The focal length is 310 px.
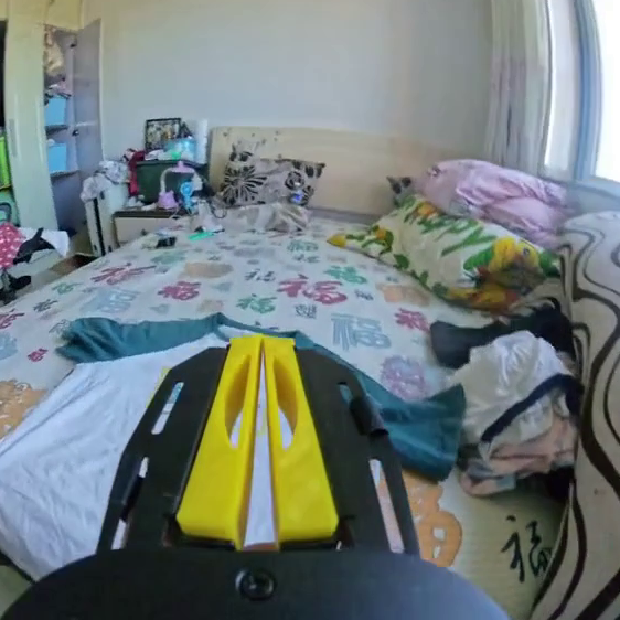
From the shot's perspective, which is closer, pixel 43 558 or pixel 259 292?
pixel 43 558

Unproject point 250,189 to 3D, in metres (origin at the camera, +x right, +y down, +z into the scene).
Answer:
(-0.312, -0.680, 1.653)

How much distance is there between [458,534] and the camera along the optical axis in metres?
0.281

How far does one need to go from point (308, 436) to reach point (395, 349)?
1.896ft

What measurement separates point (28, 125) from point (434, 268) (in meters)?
2.612

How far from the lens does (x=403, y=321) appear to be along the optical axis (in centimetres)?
75.2

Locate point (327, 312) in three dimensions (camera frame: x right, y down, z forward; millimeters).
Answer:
(40, 5, 725)

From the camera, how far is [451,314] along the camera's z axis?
2.741ft

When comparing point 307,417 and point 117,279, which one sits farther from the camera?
point 117,279

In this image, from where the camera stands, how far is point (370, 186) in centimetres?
185.1

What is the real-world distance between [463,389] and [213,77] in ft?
7.524

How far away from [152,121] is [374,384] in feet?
7.680

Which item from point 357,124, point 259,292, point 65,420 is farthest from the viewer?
point 357,124

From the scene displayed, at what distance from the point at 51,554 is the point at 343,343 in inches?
22.81

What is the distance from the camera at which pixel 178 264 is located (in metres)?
0.934

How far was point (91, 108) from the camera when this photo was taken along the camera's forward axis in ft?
5.888

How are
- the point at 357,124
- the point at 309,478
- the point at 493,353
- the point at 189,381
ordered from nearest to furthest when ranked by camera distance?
the point at 309,478
the point at 189,381
the point at 493,353
the point at 357,124

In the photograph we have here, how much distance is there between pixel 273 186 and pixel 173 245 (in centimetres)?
74.4

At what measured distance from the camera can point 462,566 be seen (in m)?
0.244

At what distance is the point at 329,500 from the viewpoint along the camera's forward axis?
6.0 cm

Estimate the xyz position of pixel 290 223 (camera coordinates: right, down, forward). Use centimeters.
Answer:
(-8.5, -41.2, 145.1)

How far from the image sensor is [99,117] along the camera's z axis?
5.999 ft

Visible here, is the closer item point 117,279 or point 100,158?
point 117,279
